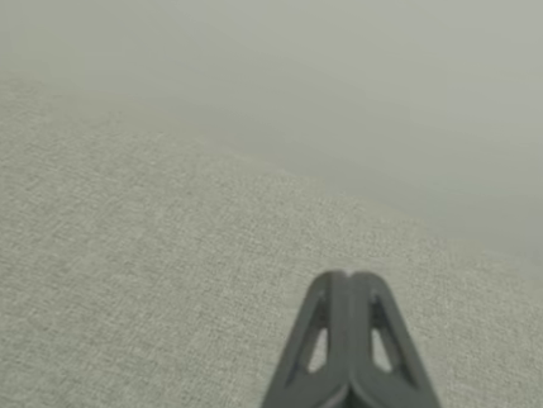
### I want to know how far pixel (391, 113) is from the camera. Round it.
69 cm

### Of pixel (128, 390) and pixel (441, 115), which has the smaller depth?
pixel (128, 390)

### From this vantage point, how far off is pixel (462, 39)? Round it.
63 cm

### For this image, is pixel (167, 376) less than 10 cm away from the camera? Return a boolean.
false

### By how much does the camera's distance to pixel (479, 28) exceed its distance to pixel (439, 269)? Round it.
26 cm

